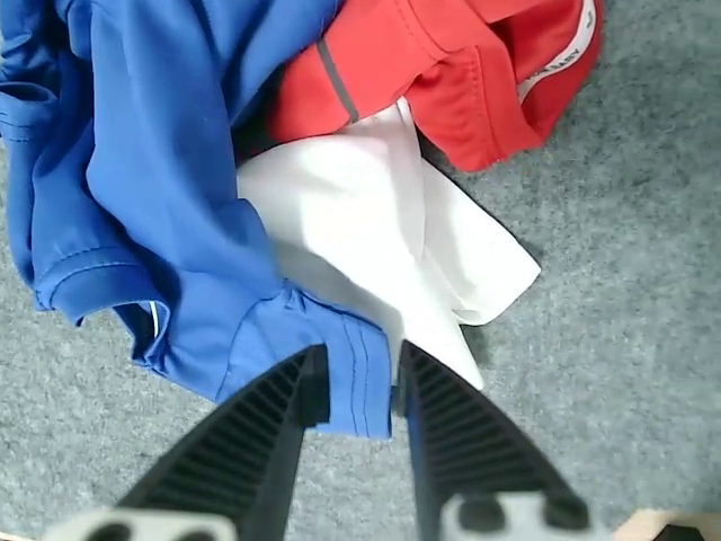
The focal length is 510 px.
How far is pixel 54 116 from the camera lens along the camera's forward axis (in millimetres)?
222

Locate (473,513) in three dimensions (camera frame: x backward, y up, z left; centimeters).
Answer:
(-7.3, -3.5, -1.7)

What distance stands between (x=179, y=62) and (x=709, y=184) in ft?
0.70

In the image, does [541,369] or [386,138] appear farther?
[541,369]

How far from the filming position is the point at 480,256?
0.785ft

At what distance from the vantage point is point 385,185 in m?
0.20

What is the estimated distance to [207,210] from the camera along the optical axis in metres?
0.16

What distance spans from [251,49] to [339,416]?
16.0 cm

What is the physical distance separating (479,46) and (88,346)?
0.891 ft

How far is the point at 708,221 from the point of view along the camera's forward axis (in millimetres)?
218

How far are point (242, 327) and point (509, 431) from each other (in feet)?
0.55

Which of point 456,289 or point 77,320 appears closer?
point 77,320

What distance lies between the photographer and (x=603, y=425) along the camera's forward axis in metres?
0.24

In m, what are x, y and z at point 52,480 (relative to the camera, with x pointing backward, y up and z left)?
(-0.328, -0.134, 0.197)

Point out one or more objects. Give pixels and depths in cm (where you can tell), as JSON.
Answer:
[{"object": "blue shirt", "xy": [148, 179]}, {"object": "white shirt", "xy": [361, 225], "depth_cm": 19.4}]

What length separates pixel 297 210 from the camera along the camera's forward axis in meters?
0.20

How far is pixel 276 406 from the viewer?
4.15 inches

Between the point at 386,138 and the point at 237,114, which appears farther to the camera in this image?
the point at 386,138
